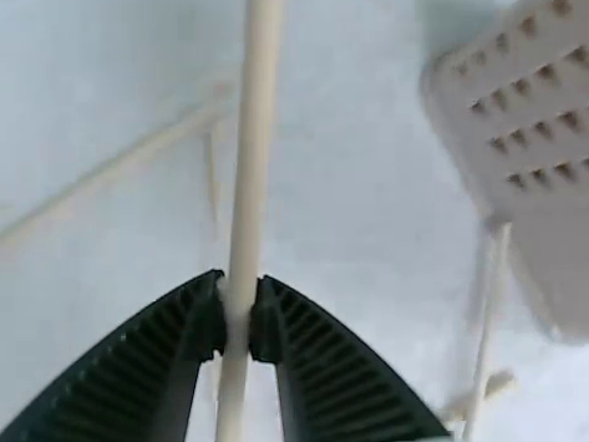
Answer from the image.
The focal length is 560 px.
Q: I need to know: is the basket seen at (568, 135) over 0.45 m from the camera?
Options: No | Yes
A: No
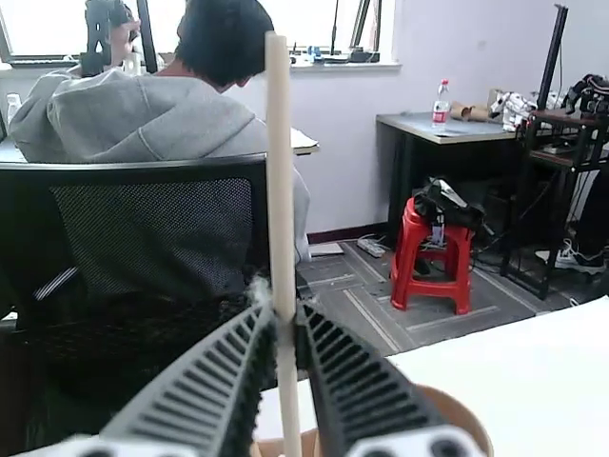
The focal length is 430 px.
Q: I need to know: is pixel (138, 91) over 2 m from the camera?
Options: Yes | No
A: No
